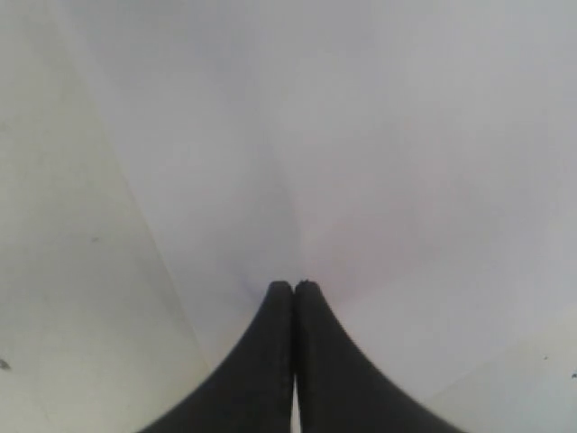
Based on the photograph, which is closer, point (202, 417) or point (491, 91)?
point (202, 417)

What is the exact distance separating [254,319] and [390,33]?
0.086 meters

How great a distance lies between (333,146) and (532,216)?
8.2cm

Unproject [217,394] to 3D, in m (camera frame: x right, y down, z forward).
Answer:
(-0.011, 0.030, 0.068)

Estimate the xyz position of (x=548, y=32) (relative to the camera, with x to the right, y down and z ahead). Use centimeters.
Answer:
(8.4, -5.3, 14.5)

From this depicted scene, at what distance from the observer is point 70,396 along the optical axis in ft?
0.367

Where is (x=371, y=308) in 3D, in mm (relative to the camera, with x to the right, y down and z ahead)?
(27, 35, 140)

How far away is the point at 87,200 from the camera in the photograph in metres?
0.105

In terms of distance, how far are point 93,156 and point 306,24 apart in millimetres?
63

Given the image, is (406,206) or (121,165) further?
(406,206)

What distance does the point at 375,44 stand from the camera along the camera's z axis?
12.5 centimetres

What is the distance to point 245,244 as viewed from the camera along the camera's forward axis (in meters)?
0.121

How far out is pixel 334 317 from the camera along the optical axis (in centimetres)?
9.6

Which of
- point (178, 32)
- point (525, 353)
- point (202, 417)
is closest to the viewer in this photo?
point (202, 417)

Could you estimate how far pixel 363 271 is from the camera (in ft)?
0.446

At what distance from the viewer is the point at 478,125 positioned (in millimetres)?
142

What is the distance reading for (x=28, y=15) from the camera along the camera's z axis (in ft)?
0.313

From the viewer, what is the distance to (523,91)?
145mm

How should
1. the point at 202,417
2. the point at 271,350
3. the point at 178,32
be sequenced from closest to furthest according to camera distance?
the point at 202,417 < the point at 271,350 < the point at 178,32

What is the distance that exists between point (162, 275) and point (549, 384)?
0.542ft

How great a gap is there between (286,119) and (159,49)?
0.118 feet

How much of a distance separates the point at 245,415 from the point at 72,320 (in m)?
0.066

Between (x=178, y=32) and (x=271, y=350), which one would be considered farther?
(x=178, y=32)
